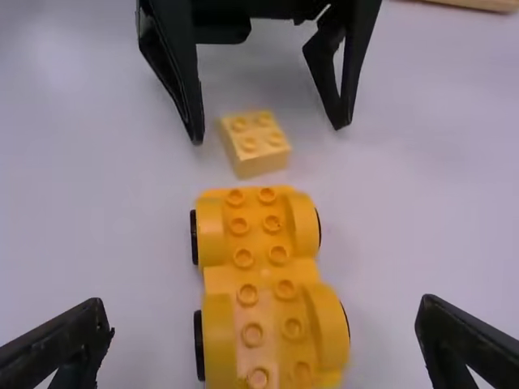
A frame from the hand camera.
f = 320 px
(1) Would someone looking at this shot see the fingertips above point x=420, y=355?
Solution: Yes.
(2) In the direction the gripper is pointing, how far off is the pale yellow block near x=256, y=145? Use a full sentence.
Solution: Ignoring sideways offset, the pale yellow block near x=256, y=145 is ahead of the fingertips along the tool axis by 10.6 cm.
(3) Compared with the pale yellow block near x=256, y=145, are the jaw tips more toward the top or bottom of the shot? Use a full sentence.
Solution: The jaw tips are closer to the bottom edge than the pale yellow block near x=256, y=145.
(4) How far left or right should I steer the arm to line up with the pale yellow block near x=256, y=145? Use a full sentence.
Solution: Laterally, the pale yellow block near x=256, y=145 lies away from the gripper tips by 0.3 cm to the left.
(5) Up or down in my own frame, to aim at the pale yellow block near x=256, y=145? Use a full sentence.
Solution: Per the wrist feed, pointing the jaws at the pale yellow block near x=256, y=145 needs a move up.
